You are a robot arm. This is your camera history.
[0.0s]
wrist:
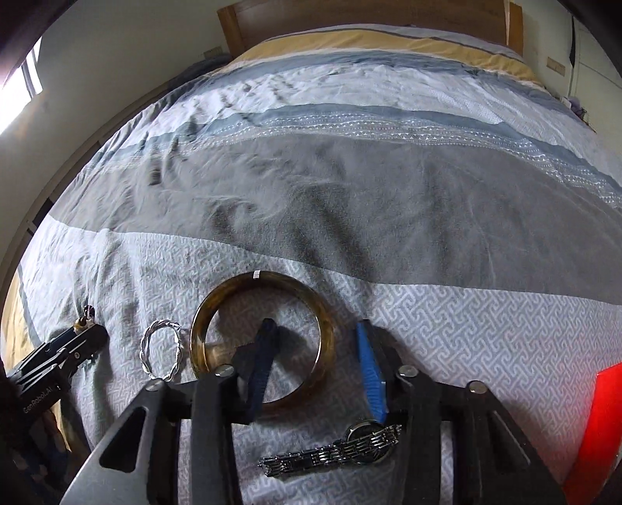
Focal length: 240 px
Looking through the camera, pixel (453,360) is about 8.8 cm away.
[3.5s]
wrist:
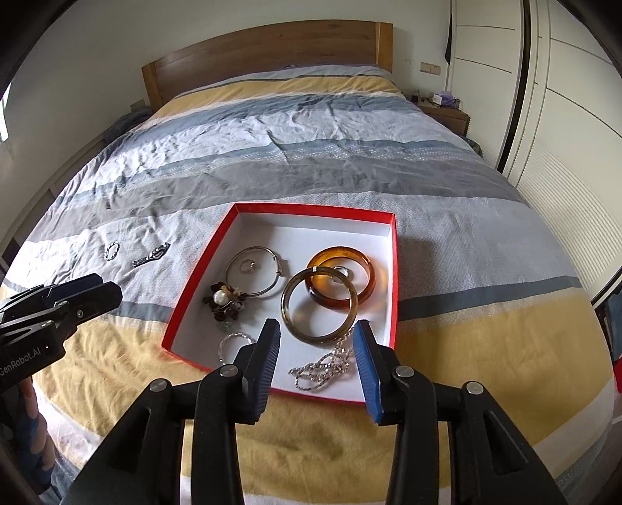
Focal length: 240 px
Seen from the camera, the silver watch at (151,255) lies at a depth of 30.6 cm.
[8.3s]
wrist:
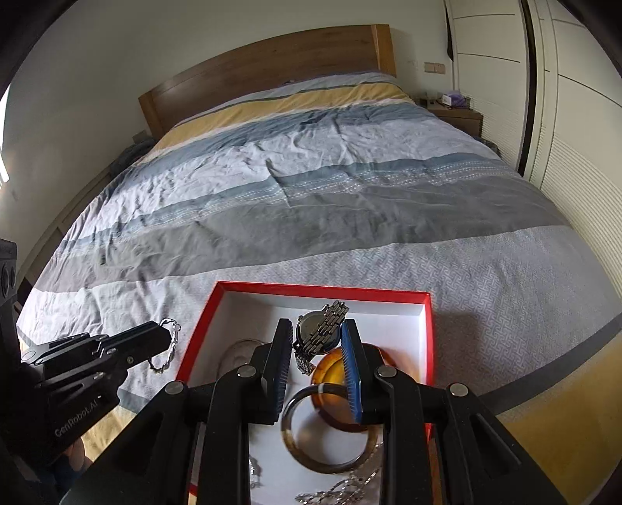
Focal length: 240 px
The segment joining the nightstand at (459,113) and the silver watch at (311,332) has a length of 160.5 cm.
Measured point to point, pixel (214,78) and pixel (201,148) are 87.4 cm apart.
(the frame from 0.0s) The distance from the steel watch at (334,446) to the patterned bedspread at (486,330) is 8.8 cm.
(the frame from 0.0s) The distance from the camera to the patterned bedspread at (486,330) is 9.0 cm.
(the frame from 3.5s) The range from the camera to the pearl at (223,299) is 23.2 cm.
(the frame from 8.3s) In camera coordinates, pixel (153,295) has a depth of 29.4 cm.
